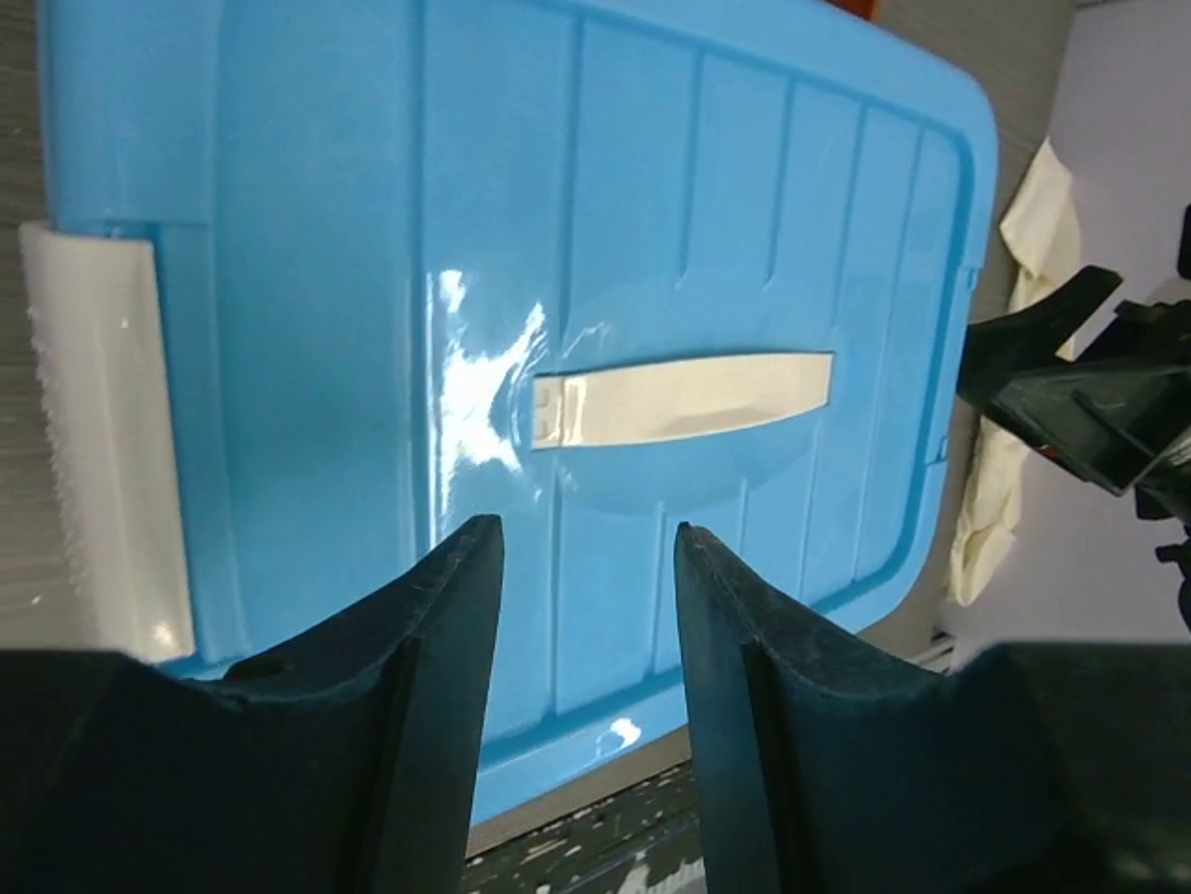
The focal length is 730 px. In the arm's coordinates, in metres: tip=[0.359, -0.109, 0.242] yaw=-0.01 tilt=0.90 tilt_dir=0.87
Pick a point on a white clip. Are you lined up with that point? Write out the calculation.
White clip: at (103, 438)
Where the gripper would land if lowered vertically: (467, 482)
Gap right in the image ≈ -0.076 m
Gap up in the image ≈ 0.022 m
Image right, in the arm's axes = (cos(yaw), sin(yaw)) = (cos(-0.01), sin(-0.01)) = (1.000, -0.010)
Image up, in the arm's axes = (-sin(yaw), cos(yaw)) = (0.010, 1.000)
Move = gap right × image right + gap up × image up = -0.076 × (1.000, -0.010) + 0.022 × (0.010, 1.000) = (-0.076, 0.023) m
Target = tip + move = (0.359, -0.109) + (-0.076, 0.023) = (0.283, -0.086) m
Length of the move = √((-0.076)² + 0.023²) = 0.079 m
Lined up (within 0.02 m)? 0.079 ≥ 0.02, so no
